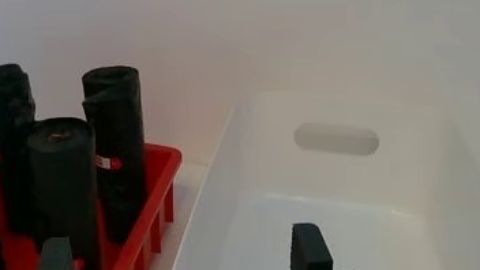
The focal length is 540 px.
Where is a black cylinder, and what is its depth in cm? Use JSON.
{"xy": [60, 141], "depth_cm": 34.1}
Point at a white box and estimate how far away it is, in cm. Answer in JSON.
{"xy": [385, 175], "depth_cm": 51.3}
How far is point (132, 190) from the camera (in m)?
0.463
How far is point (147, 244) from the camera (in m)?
0.437
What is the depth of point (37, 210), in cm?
34.6
